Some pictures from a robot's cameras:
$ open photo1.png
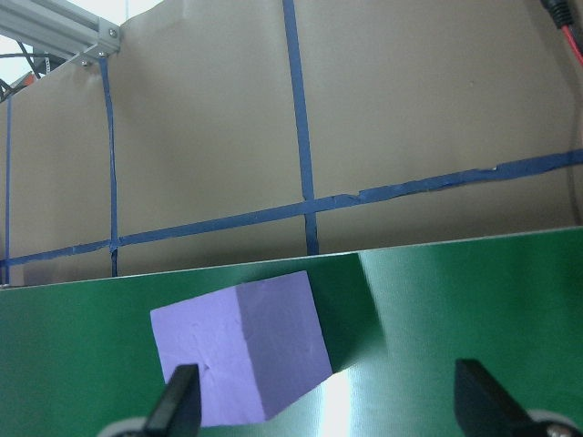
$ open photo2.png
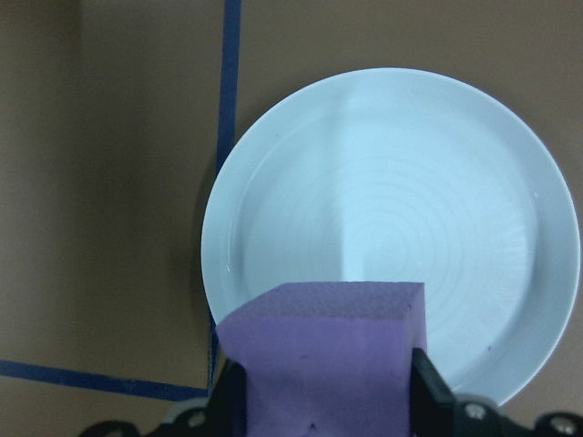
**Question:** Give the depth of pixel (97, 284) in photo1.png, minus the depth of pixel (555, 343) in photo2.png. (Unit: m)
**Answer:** 0.127 m

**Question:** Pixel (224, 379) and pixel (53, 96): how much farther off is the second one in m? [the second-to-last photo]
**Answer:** 0.352 m

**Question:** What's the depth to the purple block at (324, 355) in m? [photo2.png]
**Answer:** 0.131 m

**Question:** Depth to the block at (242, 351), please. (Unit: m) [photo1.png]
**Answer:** 0.189 m

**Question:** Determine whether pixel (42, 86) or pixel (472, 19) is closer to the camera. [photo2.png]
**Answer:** Pixel (472, 19)

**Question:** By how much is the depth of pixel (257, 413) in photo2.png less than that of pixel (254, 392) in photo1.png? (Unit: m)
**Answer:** 0.046 m

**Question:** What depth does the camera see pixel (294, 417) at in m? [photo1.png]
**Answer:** 0.237 m

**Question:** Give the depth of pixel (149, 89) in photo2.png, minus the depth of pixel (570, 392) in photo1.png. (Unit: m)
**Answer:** 0.080 m

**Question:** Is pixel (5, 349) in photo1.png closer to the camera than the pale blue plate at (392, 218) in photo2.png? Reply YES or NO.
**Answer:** NO

